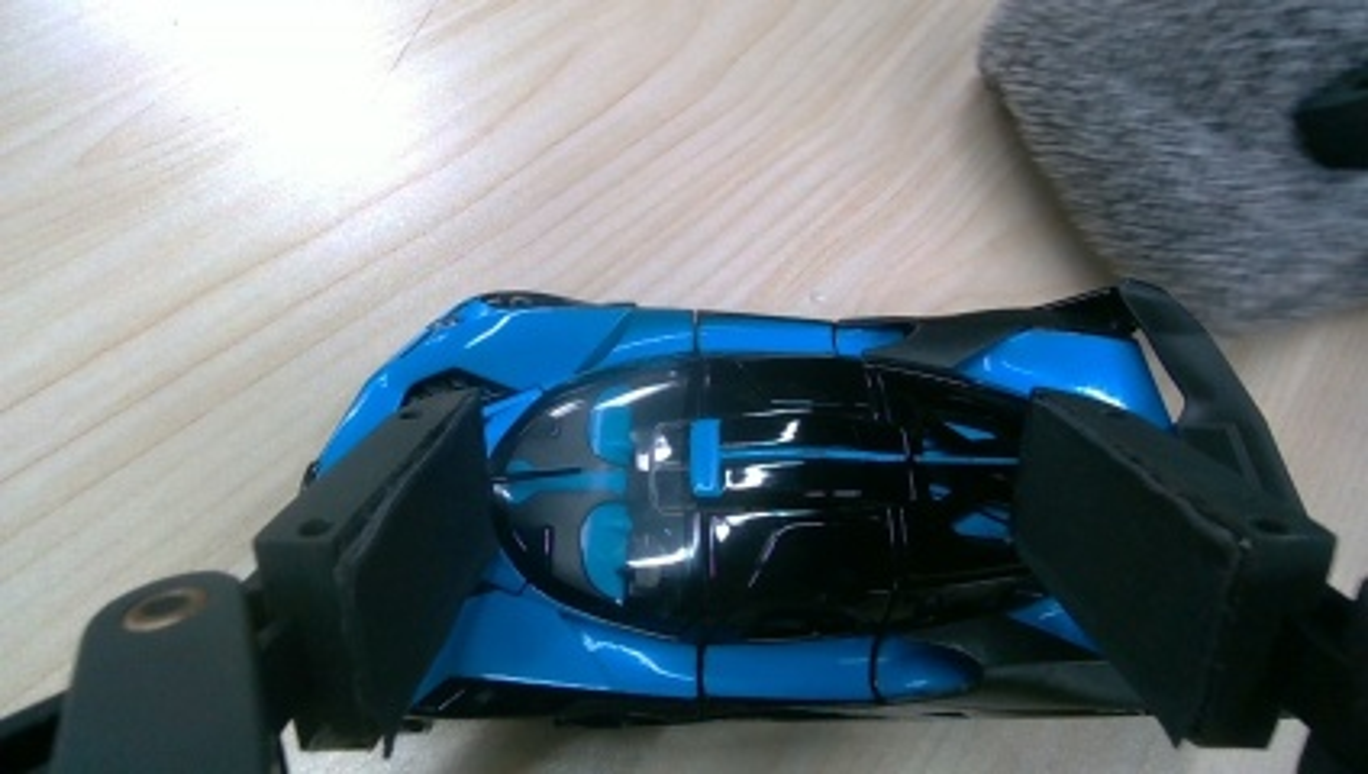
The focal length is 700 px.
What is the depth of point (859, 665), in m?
0.096
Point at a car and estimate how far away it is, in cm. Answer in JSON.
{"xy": [756, 565], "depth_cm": 9.4}
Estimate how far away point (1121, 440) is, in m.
0.073
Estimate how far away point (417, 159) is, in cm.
16.4
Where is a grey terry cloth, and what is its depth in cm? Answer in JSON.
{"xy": [1153, 88], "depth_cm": 14.7}
